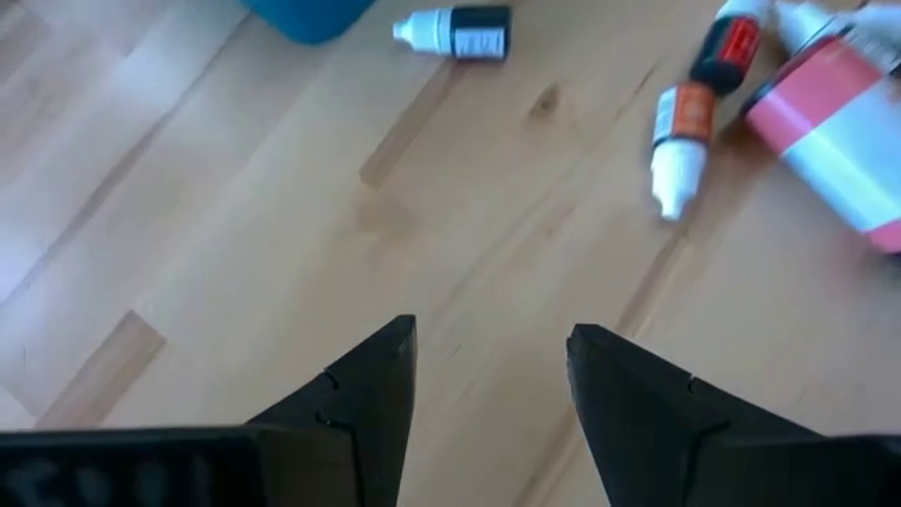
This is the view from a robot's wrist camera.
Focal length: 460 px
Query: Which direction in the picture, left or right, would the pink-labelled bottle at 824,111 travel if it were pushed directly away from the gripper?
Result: right
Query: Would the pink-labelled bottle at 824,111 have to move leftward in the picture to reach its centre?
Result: yes
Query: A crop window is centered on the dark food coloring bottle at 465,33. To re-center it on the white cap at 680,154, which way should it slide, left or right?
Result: right
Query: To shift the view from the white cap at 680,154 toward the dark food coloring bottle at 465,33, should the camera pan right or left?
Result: left
